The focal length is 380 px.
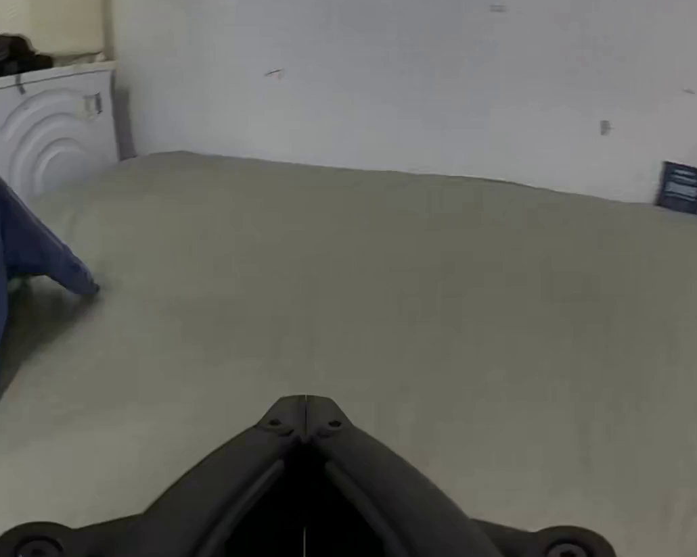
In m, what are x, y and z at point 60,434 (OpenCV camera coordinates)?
(-0.241, 0.145, 0.253)

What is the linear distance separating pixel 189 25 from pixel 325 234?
97.4 centimetres

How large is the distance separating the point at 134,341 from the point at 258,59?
97.9cm

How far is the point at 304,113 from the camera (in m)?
1.063

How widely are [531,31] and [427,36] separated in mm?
285

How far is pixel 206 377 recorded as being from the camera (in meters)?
0.335

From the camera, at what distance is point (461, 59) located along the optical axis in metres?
0.881

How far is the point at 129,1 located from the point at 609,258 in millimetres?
1627

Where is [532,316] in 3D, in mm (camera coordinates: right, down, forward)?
(220, 49, 430)

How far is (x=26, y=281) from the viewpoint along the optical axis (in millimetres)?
434

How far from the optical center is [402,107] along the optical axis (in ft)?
3.233

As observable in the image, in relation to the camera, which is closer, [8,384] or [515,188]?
[8,384]

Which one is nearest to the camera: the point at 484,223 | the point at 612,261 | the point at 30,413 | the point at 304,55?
the point at 30,413

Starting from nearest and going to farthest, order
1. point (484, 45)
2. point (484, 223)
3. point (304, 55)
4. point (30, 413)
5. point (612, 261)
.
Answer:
point (30, 413)
point (612, 261)
point (484, 223)
point (484, 45)
point (304, 55)

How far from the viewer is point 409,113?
98.8 cm

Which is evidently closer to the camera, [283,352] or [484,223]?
[283,352]

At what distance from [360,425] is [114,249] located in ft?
1.572

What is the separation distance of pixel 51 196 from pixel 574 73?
55.46 inches

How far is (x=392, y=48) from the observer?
91.2 centimetres

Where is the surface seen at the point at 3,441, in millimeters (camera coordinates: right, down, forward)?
(-297, 160, 229)

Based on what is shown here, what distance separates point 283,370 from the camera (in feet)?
1.153

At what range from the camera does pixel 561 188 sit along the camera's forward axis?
97.6 centimetres

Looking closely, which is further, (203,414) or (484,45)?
(484,45)
